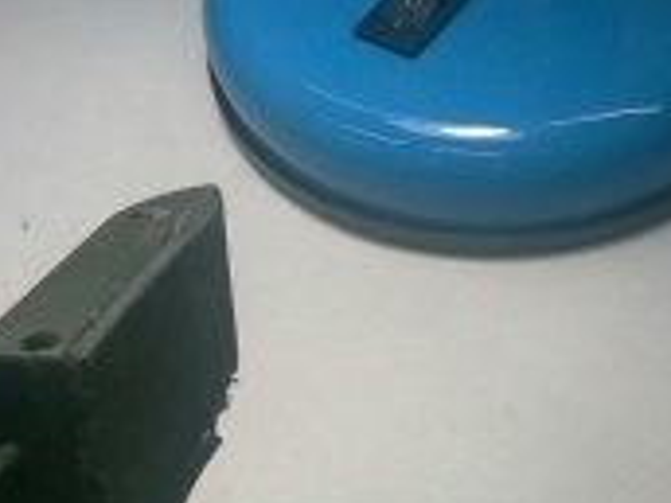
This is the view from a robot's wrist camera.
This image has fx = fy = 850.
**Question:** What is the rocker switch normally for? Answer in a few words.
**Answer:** Turning a device on or off

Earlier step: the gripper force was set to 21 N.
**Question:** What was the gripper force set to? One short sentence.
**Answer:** The gripper force was set to 21 N.

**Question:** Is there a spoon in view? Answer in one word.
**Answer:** No

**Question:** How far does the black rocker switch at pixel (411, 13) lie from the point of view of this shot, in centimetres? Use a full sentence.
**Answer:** The distance between the camera and the black rocker switch at pixel (411, 13) comes out to 17.1 cm.

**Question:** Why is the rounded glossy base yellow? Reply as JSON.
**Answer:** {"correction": "The rounded glossy base is blue, not yellow."}

